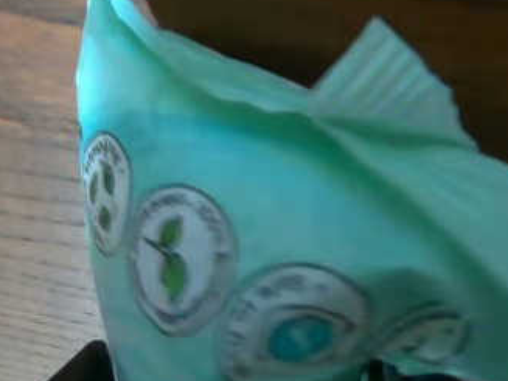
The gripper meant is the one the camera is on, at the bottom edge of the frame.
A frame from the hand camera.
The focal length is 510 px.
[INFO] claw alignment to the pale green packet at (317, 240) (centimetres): 1.2 right, 3.8 up
